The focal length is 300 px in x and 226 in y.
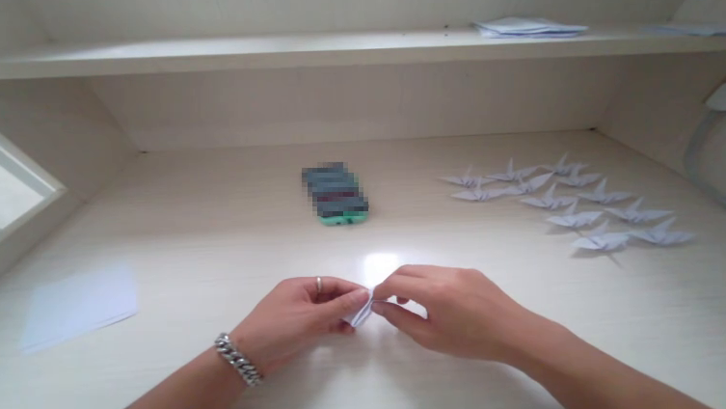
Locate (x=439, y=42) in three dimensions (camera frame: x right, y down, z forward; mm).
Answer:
(95, -265, 396)

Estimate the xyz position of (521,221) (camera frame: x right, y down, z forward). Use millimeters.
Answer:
(217, 33, 414)

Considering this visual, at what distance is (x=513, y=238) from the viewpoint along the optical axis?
38.8cm

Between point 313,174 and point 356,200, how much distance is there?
0.367 ft

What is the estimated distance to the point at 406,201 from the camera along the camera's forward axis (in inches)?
18.20

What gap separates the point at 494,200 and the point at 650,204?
0.247 metres

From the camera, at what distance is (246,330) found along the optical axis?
217mm

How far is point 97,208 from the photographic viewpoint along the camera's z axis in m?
0.455

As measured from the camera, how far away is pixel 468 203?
0.448 metres

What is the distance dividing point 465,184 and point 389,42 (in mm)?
275

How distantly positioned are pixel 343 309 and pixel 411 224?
8.18 inches

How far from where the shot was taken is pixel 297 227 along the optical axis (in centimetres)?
42.3

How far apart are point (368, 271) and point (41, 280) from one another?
367mm

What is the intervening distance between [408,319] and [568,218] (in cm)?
30.6

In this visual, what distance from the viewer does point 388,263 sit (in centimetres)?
34.6

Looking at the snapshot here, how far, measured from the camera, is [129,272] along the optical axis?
13.59 inches

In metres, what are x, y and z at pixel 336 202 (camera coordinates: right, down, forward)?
(-0.037, -0.003, 0.430)

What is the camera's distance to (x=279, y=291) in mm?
258
